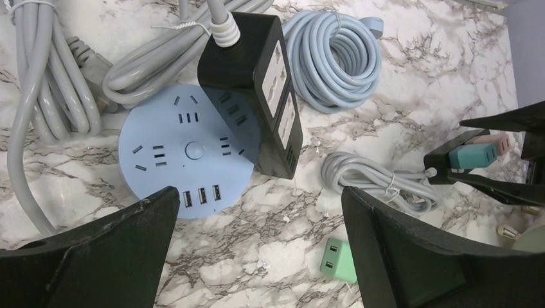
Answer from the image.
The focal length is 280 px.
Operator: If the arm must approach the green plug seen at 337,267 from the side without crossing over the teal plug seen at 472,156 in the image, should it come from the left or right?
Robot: left
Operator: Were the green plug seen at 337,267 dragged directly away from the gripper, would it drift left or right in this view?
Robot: right
